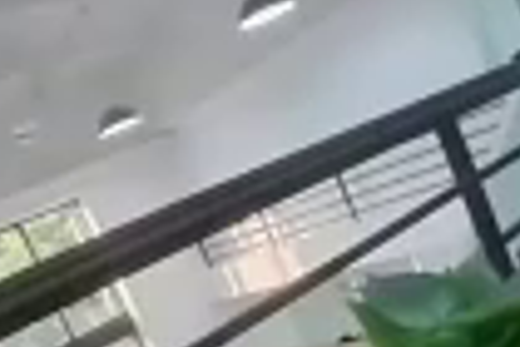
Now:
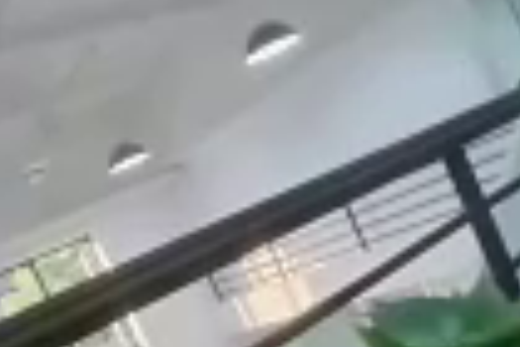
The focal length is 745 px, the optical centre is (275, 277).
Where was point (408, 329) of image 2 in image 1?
[400, 306]
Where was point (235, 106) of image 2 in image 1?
[228, 72]
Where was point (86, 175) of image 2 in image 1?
[76, 139]
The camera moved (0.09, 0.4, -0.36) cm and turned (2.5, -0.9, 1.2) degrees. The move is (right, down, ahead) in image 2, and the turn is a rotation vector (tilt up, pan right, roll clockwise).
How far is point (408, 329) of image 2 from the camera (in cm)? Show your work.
In image 1: (400, 306)
Lens distortion: small
With the camera's turn undone = (400, 306) rotated by (-2.5, 0.9, -1.2) degrees = (413, 336)
Parallax in y = 336 − 329 = 7 px, too small to triangulate
Estimated depth ≈ 42.2 cm
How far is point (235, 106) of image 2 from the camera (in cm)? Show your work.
In image 1: (228, 72)
Lens distortion: small
With the camera's turn undone = (228, 72) rotated by (-2.5, 0.9, -1.2) degrees = (236, 108)
Parallax in y = 108 − 106 = 2 px, too small to triangulate
Estimated depth ≈ 699.0 cm
